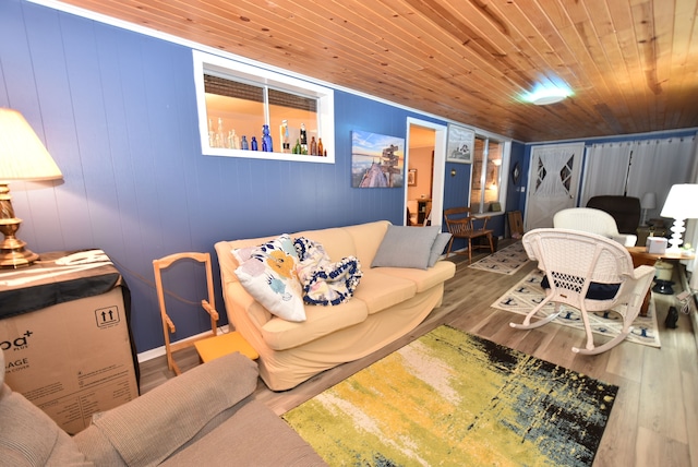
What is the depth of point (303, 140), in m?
2.900
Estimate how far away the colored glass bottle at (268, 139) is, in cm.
260.5
